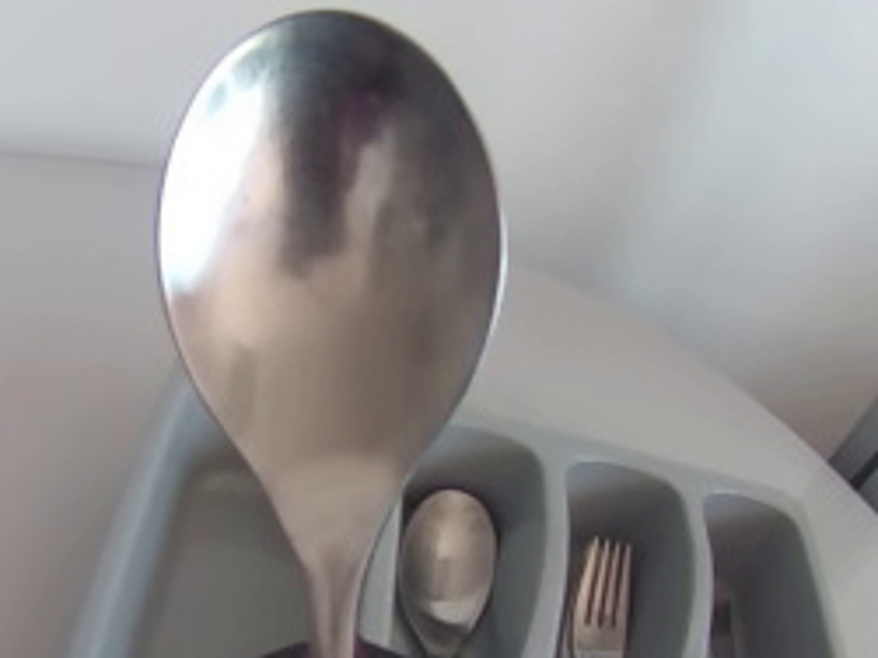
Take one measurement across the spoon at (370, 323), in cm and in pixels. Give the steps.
Real span ≈ 3.7 cm
Edges: (204, 395), (503, 266)
Span in pixels = √((503 - 204)² + (395 - 266)²) = 326 px
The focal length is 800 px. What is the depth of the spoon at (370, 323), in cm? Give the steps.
Distance = focal length · real span / span in pixels = 800 · 3.7 / 326 = 9.1 cm
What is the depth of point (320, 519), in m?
0.089
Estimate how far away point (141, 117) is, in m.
0.512
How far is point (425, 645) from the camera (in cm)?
29.8
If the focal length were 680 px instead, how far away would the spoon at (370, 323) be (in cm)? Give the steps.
Distance = focal length · real span / span in pixels = 680 · 3.7 / 326 = 7.7 cm
